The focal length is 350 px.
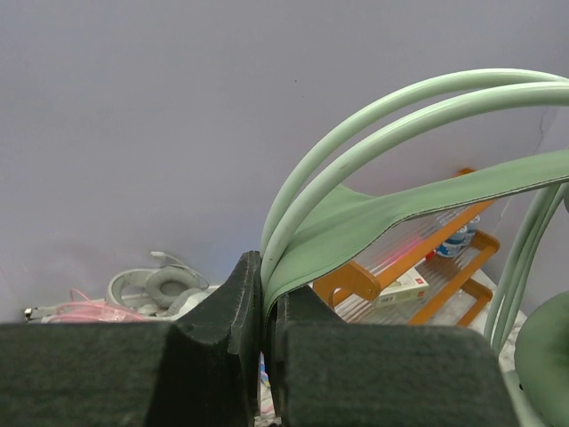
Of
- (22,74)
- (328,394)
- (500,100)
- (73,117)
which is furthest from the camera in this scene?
(73,117)

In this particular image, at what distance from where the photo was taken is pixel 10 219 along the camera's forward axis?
2.076 feet

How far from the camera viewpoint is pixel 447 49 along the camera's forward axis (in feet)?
2.006

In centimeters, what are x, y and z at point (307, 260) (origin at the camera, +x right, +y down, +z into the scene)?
(0.6, 1.3, 10.4)

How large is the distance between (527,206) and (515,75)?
3.134ft

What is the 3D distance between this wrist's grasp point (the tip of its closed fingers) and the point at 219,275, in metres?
0.713

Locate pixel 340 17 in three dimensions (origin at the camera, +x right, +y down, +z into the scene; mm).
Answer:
(82, -312, 538)

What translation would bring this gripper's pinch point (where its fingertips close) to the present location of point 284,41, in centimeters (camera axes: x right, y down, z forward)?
(0.1, -29.4, 39.2)

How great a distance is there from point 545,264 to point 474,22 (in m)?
0.601

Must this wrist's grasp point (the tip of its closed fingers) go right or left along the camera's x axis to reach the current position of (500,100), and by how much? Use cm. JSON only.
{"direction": "right", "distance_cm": 6.0}

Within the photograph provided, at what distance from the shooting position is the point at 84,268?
0.734 meters

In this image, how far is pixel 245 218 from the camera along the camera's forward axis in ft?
2.452

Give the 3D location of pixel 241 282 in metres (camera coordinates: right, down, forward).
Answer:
(-0.014, 0.019, 0.105)

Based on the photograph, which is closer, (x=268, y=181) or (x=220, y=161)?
(x=220, y=161)

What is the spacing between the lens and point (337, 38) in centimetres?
55.6

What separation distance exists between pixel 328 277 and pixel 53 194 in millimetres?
511

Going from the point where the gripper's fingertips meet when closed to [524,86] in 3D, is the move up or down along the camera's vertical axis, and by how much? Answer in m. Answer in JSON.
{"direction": "up", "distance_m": 0.052}

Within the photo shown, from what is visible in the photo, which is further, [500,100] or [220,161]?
[220,161]

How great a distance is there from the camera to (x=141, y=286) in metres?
0.758

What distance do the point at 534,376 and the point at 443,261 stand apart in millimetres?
642

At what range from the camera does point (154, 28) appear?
0.495 metres

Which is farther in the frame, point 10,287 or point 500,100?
point 10,287

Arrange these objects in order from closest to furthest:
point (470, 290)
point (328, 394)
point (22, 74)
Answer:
1. point (328, 394)
2. point (22, 74)
3. point (470, 290)

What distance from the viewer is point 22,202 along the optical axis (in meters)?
0.618

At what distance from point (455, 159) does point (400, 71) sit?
0.932 feet

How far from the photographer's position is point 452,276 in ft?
2.408

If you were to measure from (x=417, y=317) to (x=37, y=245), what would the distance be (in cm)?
73.5
